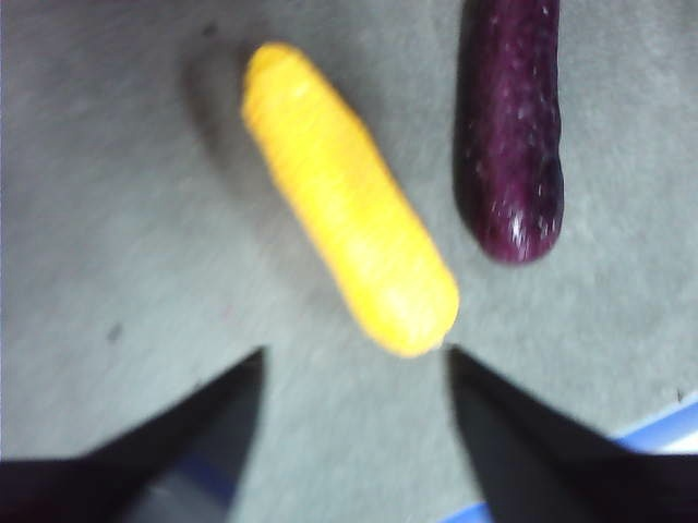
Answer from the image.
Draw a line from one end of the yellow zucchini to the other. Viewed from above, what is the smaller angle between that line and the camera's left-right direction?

58°

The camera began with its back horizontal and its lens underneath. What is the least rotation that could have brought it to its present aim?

20°

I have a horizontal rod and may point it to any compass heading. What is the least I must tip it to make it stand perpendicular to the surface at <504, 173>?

57°

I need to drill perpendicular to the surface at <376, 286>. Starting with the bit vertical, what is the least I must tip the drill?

23°

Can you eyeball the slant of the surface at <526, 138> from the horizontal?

12°

